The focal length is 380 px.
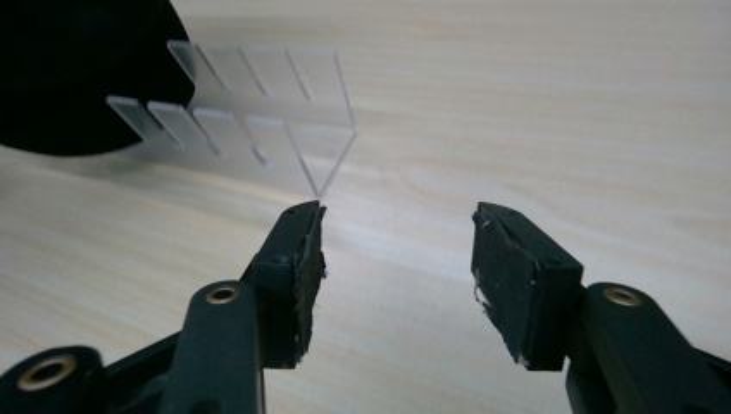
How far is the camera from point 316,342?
0.648 ft

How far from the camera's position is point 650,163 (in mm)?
222

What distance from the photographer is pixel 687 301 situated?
175mm

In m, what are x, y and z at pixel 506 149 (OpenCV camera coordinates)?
(0.093, -0.038, 0.248)

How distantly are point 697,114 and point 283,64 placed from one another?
0.324 meters

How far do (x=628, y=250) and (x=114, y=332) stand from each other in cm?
29.3

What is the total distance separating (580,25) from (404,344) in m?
0.302

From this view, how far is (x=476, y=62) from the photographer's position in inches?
12.09

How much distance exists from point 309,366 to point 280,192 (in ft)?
0.393

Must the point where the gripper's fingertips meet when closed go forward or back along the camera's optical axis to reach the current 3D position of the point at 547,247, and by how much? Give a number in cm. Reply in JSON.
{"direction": "back", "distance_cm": 3.8}

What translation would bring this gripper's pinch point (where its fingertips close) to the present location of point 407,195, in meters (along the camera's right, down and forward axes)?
(0.019, -0.014, 0.128)

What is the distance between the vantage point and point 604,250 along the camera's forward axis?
7.72 inches

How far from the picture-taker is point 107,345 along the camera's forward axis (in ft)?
0.714

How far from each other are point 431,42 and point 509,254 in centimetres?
30.2

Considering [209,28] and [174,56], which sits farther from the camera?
[209,28]

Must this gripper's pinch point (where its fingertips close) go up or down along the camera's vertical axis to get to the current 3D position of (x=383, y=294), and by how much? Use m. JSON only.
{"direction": "down", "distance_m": 0.041}

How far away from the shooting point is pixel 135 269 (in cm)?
24.7

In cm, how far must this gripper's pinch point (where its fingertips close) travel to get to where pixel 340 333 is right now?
10.7

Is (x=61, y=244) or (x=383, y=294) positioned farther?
(x=61, y=244)

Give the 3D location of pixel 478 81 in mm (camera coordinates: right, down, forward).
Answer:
(89, -98, 293)

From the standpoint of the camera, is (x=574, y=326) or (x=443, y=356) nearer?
(x=574, y=326)

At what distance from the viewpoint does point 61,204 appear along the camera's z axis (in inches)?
11.99

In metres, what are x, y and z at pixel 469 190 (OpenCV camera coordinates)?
(0.065, -0.010, 0.234)

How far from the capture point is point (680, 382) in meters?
0.049

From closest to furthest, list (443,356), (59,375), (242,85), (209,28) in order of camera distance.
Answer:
(59,375) < (443,356) < (242,85) < (209,28)

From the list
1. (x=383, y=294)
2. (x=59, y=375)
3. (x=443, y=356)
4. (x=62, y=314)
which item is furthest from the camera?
(x=62, y=314)

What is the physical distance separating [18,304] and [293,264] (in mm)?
285
